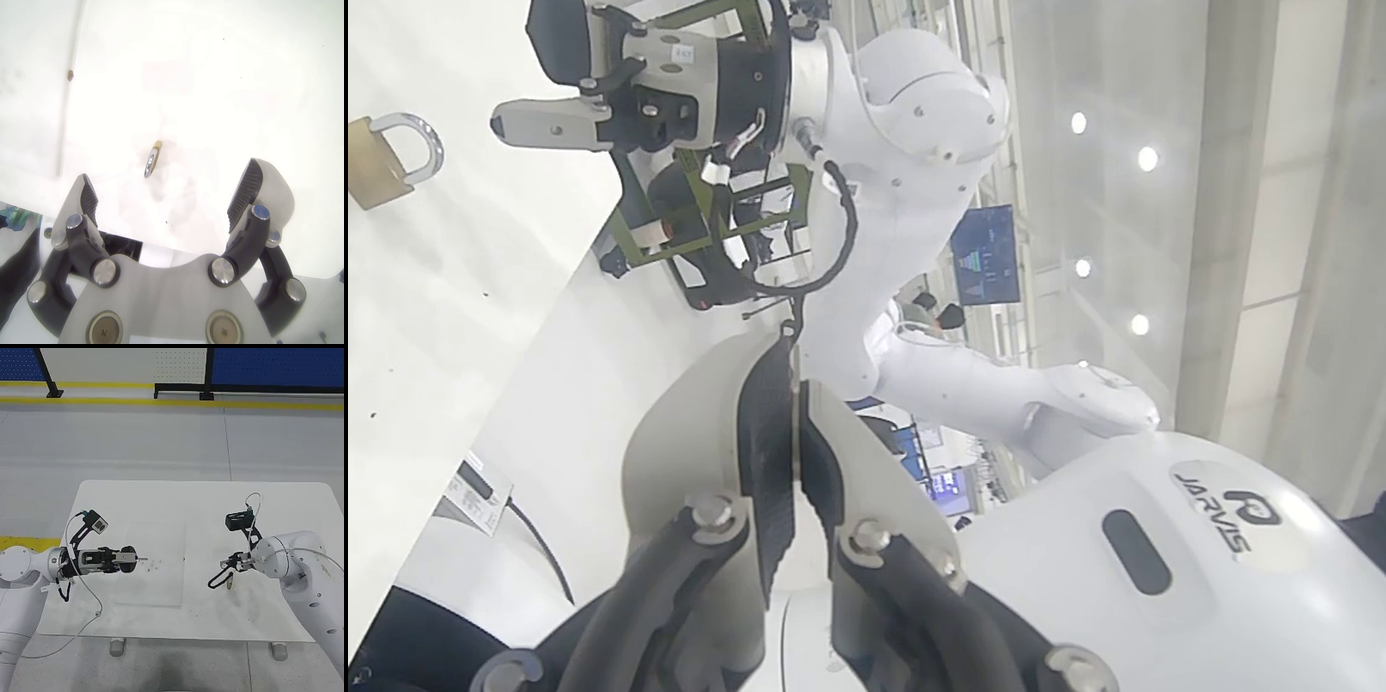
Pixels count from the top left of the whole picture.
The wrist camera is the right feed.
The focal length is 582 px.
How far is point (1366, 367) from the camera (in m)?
3.458
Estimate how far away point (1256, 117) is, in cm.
343.4
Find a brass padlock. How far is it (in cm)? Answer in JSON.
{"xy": [368, 164], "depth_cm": 31.3}
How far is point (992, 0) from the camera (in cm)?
476.1
